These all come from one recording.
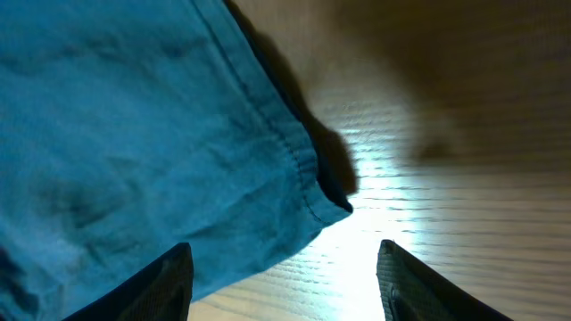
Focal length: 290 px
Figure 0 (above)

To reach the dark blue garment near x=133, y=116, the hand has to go left.
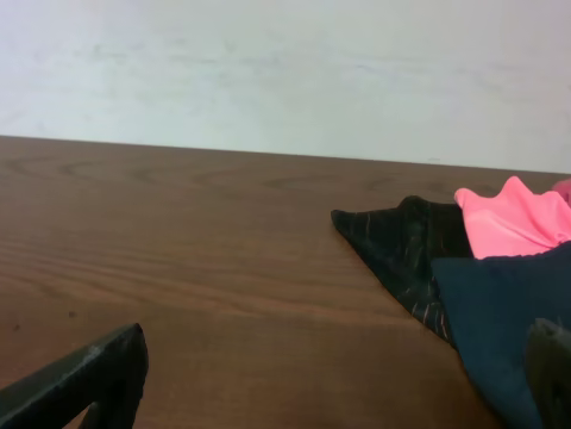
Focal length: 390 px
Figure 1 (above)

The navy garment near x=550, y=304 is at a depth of 0.322 m.
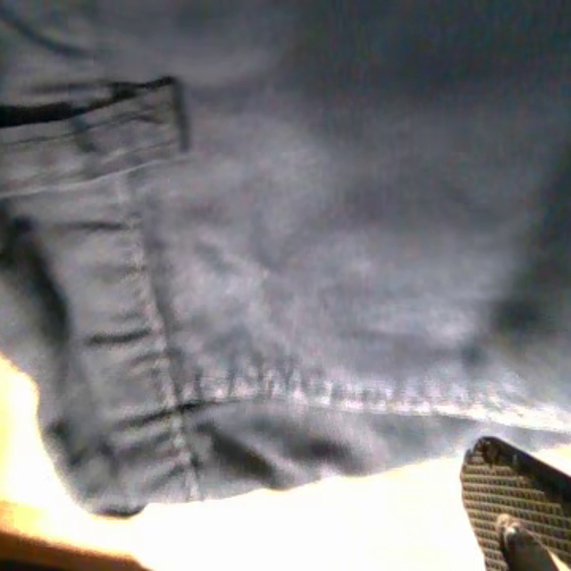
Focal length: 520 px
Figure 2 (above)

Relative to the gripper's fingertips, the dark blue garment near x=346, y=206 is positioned 0.023 m right, 0.044 m up and 0.021 m forward.
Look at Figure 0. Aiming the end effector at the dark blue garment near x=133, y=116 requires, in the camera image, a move up.
